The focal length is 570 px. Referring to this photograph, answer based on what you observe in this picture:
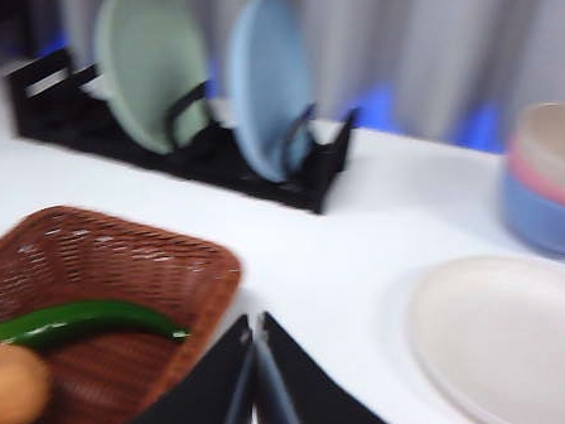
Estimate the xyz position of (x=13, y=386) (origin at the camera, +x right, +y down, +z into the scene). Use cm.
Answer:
(-15.9, 10.4, 33.0)

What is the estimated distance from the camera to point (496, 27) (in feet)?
2.41

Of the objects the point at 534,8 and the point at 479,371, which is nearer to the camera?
the point at 479,371

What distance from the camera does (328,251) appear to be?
0.59m

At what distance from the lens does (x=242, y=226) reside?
610mm

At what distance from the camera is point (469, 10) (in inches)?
27.76

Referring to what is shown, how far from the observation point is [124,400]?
399mm

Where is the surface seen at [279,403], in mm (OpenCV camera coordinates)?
(-1, 32, 95)

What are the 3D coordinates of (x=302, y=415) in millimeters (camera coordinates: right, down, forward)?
(3, 31, 85)

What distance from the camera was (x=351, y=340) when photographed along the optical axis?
0.49m

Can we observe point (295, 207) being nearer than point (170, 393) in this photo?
No

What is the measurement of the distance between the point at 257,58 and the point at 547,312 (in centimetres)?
38.5

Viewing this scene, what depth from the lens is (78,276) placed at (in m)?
0.49

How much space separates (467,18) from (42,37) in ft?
2.15

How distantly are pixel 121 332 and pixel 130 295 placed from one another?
45 millimetres

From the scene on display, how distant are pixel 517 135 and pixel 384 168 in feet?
0.62

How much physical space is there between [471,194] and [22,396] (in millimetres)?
553

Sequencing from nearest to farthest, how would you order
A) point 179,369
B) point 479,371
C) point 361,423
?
point 361,423 → point 179,369 → point 479,371

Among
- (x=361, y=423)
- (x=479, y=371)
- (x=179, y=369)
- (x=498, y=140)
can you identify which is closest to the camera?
(x=361, y=423)

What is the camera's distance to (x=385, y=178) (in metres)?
0.72

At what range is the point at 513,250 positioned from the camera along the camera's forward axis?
61.5 cm

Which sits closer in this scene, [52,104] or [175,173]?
[175,173]

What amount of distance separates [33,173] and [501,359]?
1.743 ft
